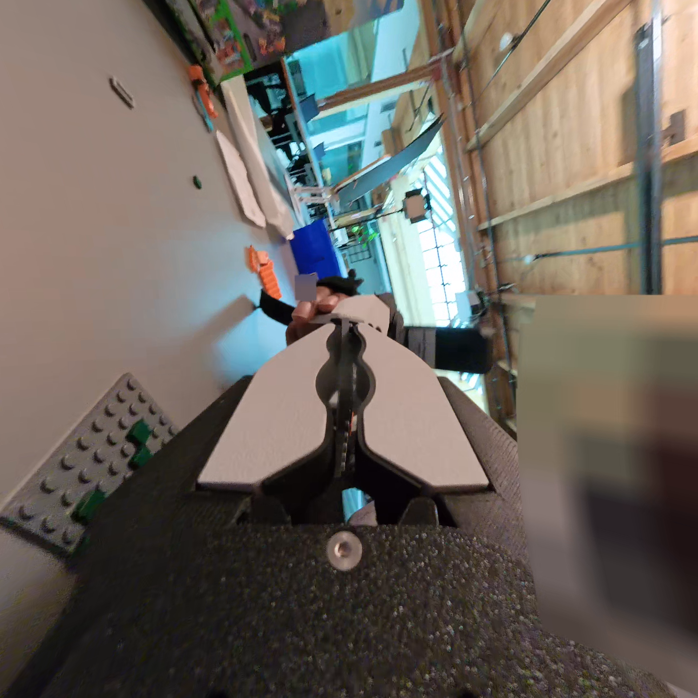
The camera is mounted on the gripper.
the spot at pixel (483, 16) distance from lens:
363 cm
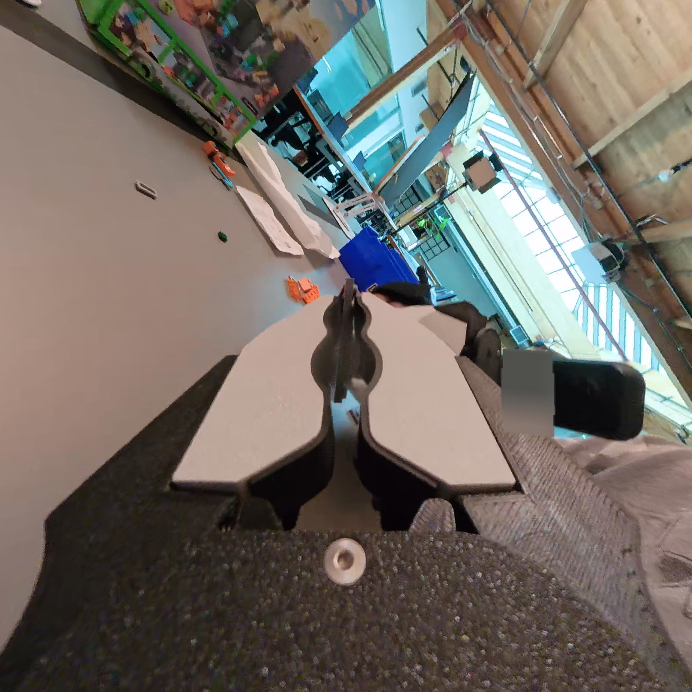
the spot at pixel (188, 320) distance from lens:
23 cm
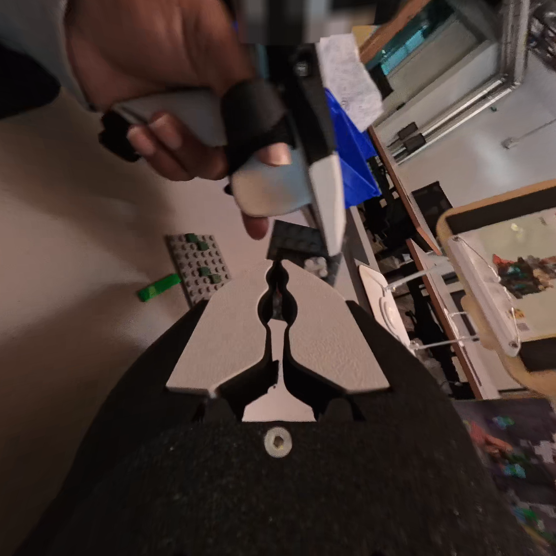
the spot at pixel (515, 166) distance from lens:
355 cm
